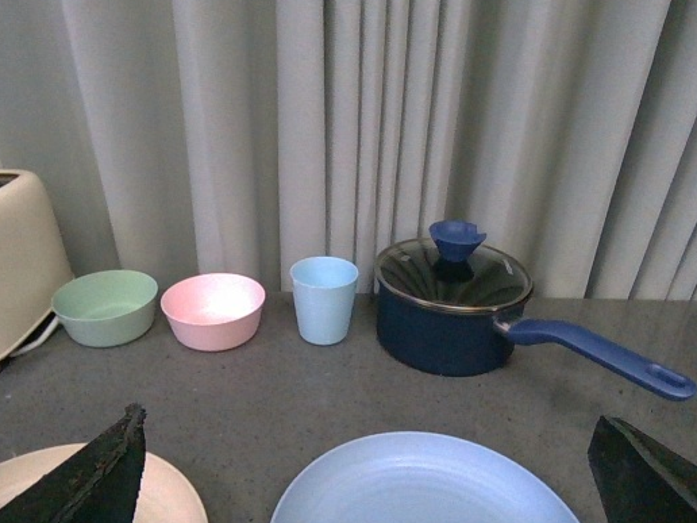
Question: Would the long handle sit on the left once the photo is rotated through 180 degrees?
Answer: yes

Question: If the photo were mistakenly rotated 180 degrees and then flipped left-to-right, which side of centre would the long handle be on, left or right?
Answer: right

